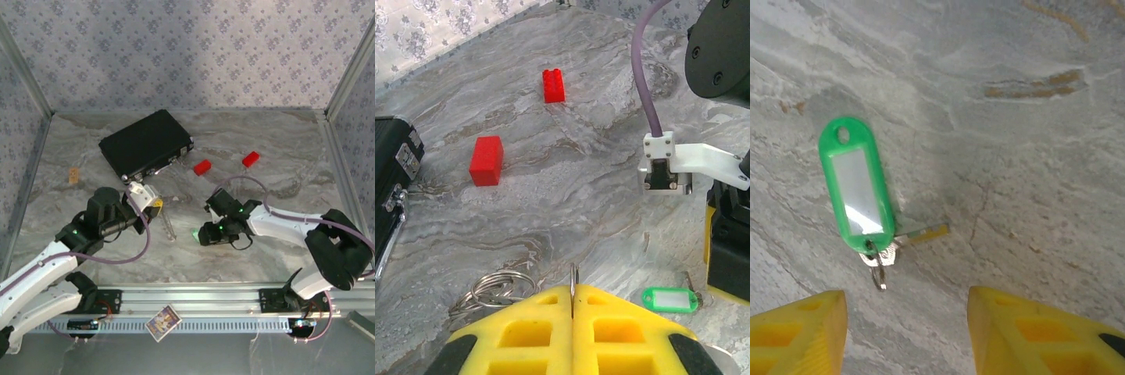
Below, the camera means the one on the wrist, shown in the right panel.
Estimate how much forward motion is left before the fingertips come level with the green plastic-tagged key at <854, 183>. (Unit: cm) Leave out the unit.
2.9
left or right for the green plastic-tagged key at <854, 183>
left
